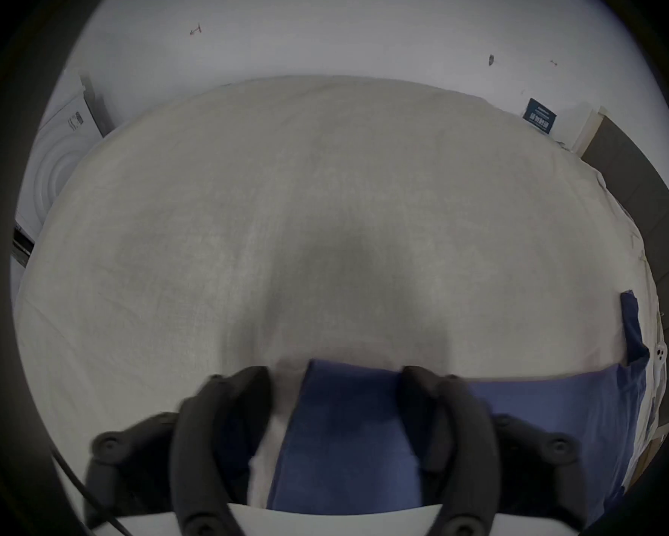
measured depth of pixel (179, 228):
146 mm
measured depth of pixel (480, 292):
123 mm
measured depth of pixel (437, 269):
131 mm
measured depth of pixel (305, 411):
97 mm
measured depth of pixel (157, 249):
136 mm
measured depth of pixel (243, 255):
133 mm
